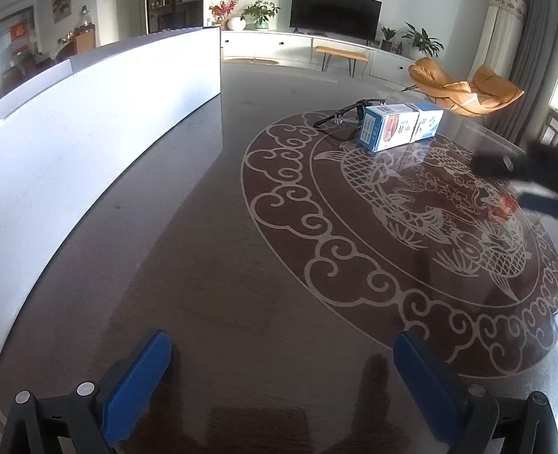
1. Is the point at [352, 185] more remote from the camera than the point at [455, 74]?
no
2. Could you check if the long white box at [71, 160] is closer to the camera than 30 cm?
yes
3. Give the depth of the point at [159, 169] relative to the camera.
roughly 20.1 cm
4. When you look at this picture and think about how far things are from the camera, which would you say is nearer, the point at [443, 348] or the point at [152, 195]?
the point at [443, 348]
